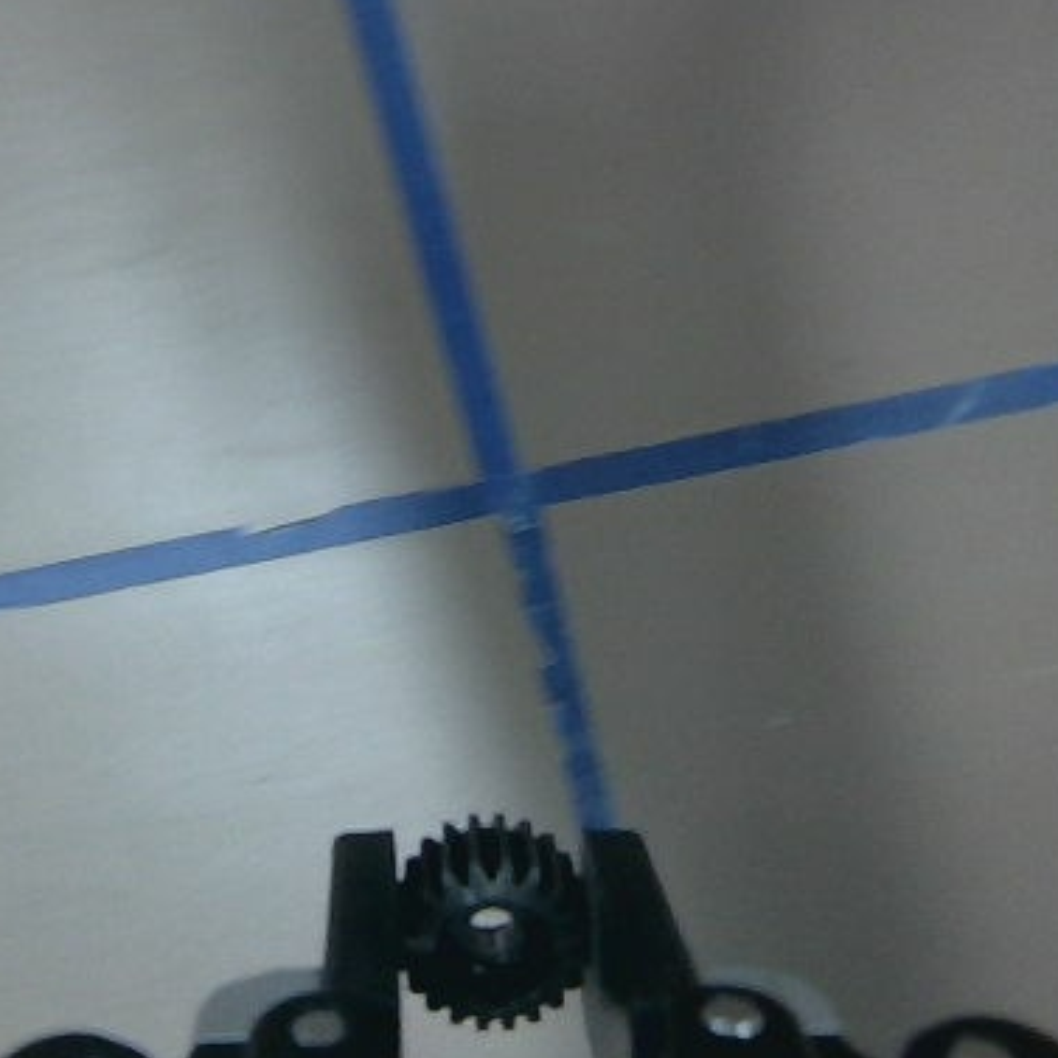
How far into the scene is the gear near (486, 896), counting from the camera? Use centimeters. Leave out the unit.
14.2
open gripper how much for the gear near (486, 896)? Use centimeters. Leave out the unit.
2.0
